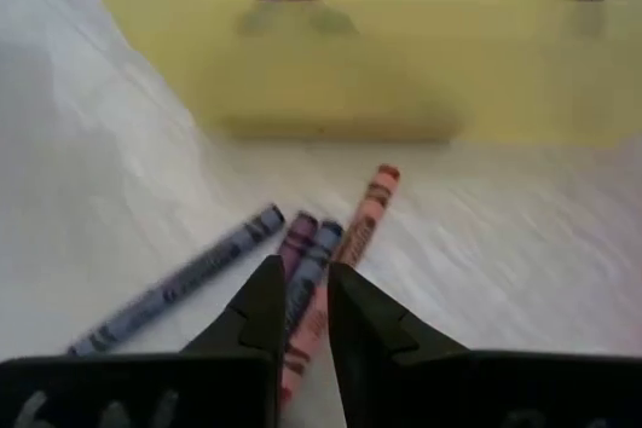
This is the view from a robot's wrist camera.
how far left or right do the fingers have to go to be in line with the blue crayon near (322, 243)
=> Right: 0.011 m.
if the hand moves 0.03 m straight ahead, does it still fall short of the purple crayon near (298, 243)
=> Yes.
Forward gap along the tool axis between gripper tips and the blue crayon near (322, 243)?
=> 0.048 m.
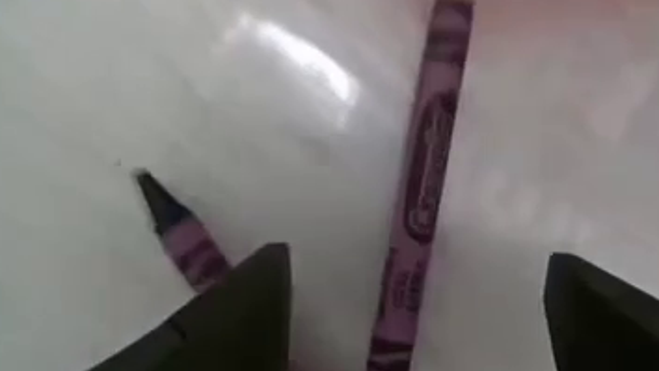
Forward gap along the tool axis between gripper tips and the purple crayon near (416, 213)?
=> 0.013 m.
